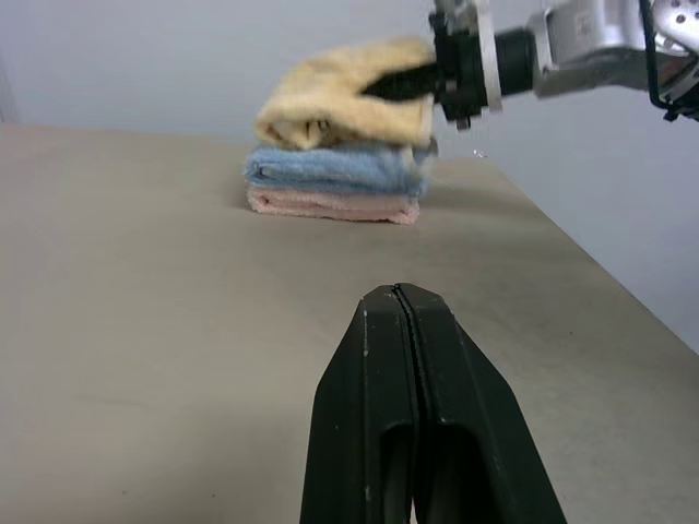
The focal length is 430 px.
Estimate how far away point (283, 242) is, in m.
0.32
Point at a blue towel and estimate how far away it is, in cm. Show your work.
Pixel: (375, 168)
Opposite edges: (246, 163), (425, 170)
Size in the image = √((425 - 246)² + (170 - 163)²) = 179 px
Physical size ≈ 14.2 cm
Depth = focal length × physical size / size in the image = 430 × 14.2 / 179 = 34.1 cm
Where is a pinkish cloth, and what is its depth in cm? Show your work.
Pixel: (360, 207)
Opposite edges: (250, 202), (419, 210)
Size in the image = √((419 - 250)² + (210 - 202)²) = 169 px
Physical size ≈ 14.6 cm
Depth = focal length × physical size / size in the image = 430 × 14.6 / 169 = 37.1 cm
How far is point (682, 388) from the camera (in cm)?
21.3
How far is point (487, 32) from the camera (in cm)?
30.5
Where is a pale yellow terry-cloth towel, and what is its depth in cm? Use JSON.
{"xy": [319, 108], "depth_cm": 32.5}
